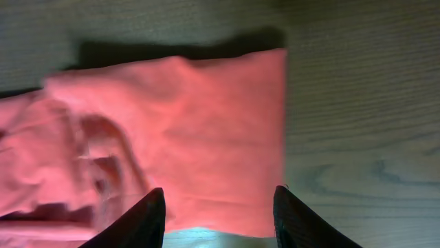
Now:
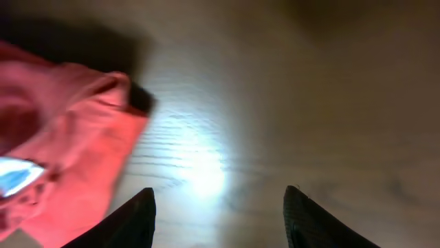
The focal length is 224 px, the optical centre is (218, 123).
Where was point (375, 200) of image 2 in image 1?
[357, 178]
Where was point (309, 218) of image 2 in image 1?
on the gripper
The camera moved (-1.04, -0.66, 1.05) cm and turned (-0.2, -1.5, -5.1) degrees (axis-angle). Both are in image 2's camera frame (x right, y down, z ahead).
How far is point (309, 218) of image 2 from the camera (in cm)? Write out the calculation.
Match in image 1: it moves with the camera, so can't triangulate
Depth ≈ 6.9 cm
